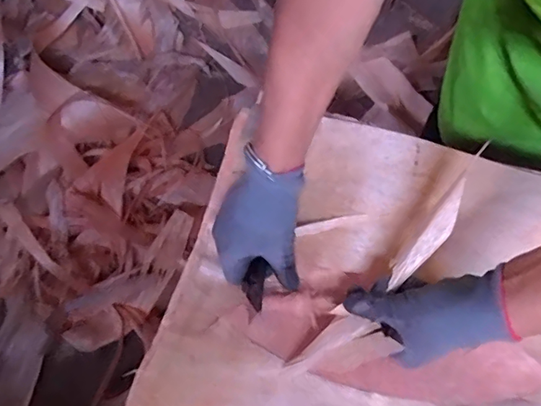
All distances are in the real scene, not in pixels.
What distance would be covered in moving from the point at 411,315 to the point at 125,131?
3.326 feet

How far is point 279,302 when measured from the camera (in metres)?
0.480

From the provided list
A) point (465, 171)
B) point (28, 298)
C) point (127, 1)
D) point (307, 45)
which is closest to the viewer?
point (307, 45)

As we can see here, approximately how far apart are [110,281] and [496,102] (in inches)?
34.45

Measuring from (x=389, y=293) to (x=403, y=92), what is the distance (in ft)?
3.070

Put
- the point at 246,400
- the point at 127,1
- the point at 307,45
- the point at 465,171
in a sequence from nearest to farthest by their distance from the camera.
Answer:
the point at 307,45 < the point at 246,400 < the point at 465,171 < the point at 127,1

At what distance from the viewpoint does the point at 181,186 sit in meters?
1.162

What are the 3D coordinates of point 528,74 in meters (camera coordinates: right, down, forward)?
(0.292, -0.145, 0.533)

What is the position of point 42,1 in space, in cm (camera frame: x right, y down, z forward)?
(-59.5, -52.9, 130.1)

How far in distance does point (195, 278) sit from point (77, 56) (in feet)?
3.444

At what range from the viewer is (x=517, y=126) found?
2.045 ft

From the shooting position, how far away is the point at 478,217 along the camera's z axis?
1.581 ft

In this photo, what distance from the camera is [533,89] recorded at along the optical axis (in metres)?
0.542

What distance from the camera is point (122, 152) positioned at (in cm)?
110.8

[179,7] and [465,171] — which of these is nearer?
[465,171]

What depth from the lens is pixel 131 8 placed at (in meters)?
1.265

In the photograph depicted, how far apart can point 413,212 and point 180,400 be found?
0.277m

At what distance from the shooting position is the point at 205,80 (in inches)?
49.56

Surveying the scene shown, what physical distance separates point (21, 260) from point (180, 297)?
0.707 m

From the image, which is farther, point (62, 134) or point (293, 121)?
point (62, 134)

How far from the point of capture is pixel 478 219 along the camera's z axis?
1.579 ft

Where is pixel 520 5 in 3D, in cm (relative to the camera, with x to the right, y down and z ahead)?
(25.4, -20.1, 47.8)
